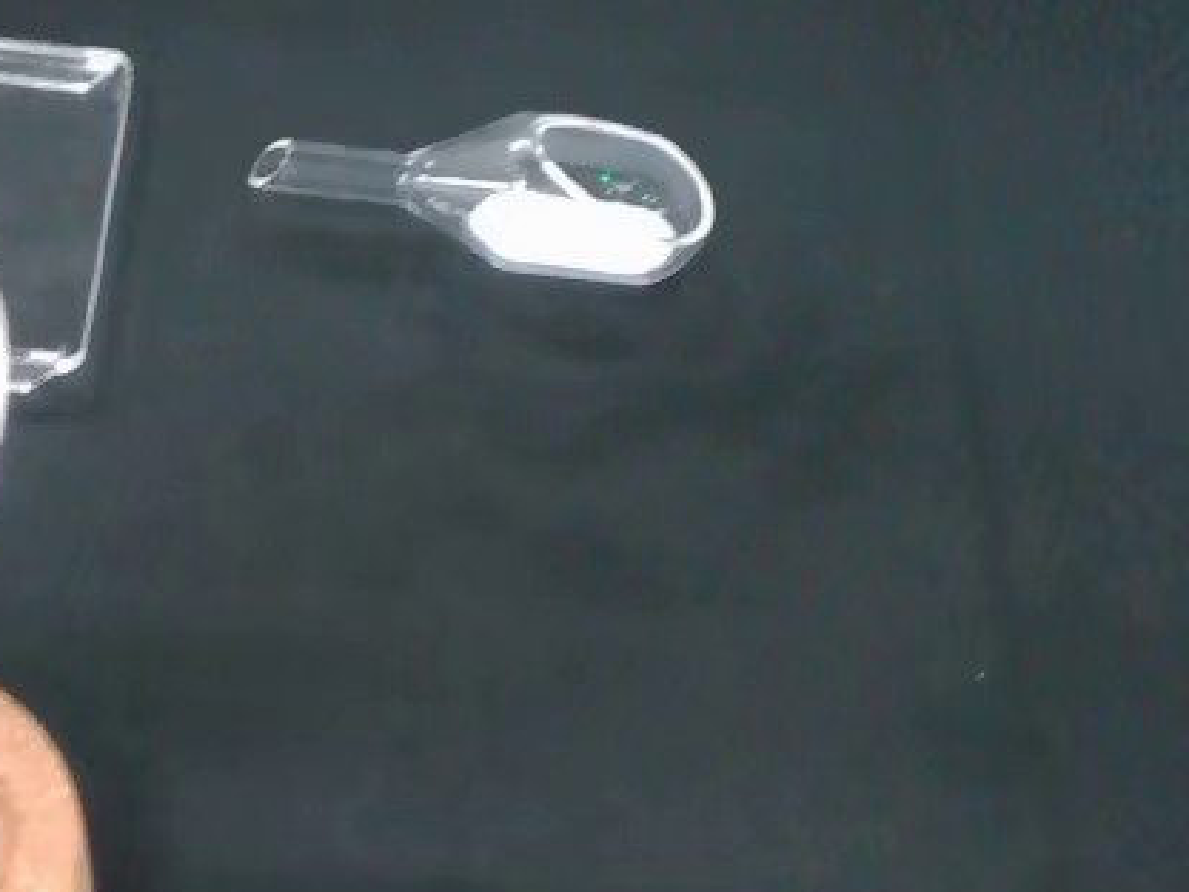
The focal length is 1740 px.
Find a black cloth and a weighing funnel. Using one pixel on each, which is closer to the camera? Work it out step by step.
Black cloth: at (739, 742), depth: about 35.2 cm
Weighing funnel: at (528, 192), depth: about 41.5 cm
Depths: 35.2 < 41.5
Closer to the camera: black cloth
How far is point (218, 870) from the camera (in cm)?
33.5
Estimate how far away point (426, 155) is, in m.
0.422
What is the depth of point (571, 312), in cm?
40.5
